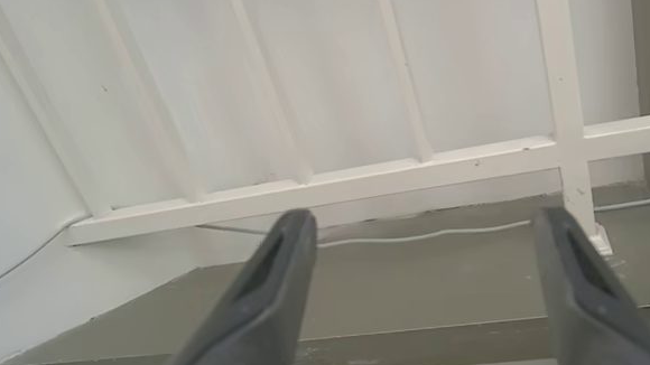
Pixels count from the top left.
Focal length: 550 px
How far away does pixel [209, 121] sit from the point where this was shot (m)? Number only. 1.124
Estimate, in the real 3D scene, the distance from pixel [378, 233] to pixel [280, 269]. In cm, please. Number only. 94.7
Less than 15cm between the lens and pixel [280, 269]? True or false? True
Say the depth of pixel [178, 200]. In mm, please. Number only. 958
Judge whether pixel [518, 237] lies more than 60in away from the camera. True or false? False
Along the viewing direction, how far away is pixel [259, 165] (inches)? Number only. 45.6
